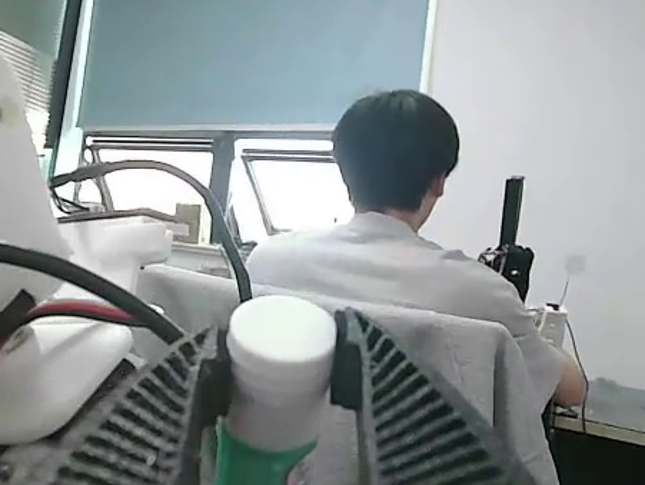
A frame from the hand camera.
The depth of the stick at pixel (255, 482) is 0.14m.
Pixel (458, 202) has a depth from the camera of 1.95m.
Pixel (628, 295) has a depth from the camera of 1.68m.
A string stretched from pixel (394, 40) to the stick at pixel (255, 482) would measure 2.17m.
